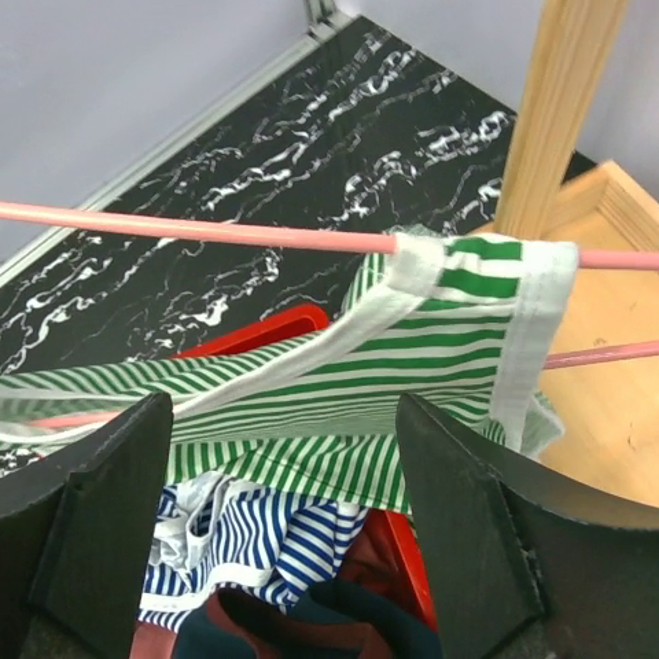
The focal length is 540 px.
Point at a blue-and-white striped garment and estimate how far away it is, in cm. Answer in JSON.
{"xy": [276, 542], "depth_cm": 36.2}
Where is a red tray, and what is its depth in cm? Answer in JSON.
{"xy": [389, 529], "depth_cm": 40.1}
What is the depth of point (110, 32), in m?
0.638
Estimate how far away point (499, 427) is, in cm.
18.9
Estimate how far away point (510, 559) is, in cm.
7.3
